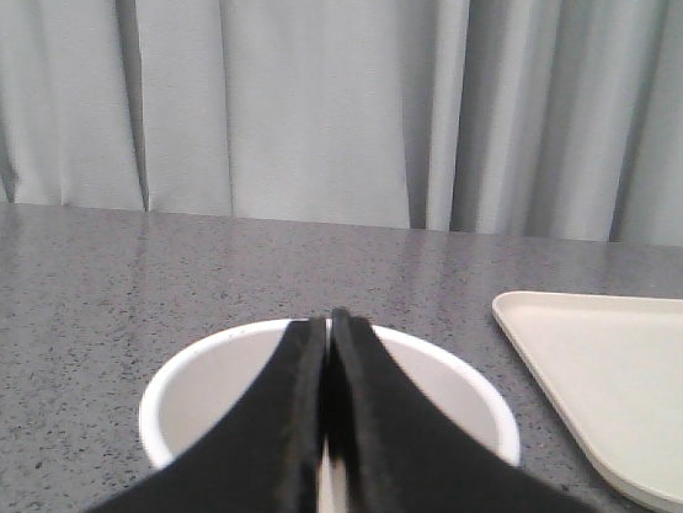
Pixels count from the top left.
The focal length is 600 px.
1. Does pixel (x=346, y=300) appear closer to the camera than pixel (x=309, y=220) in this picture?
yep
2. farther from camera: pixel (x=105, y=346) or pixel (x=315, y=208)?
pixel (x=315, y=208)
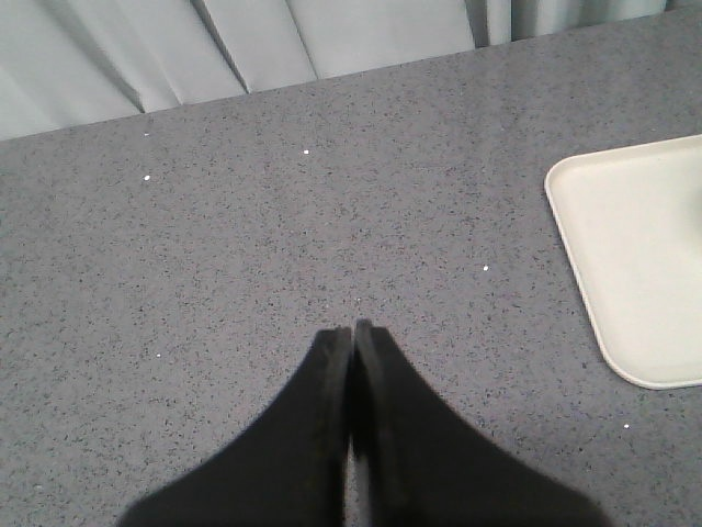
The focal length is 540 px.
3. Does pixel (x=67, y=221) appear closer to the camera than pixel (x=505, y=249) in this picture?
nope
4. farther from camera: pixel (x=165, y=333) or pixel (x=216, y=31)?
pixel (x=216, y=31)
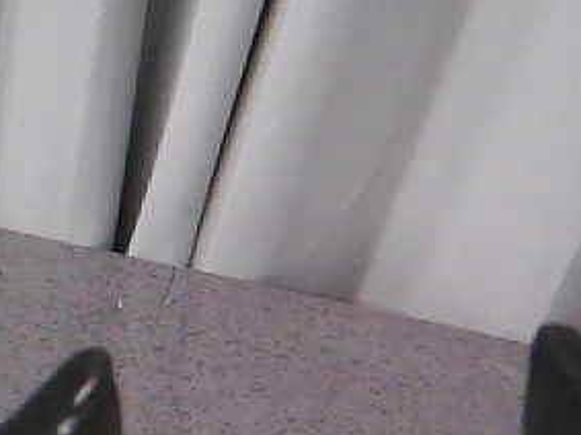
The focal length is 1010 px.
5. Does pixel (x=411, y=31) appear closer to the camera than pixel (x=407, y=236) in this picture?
yep
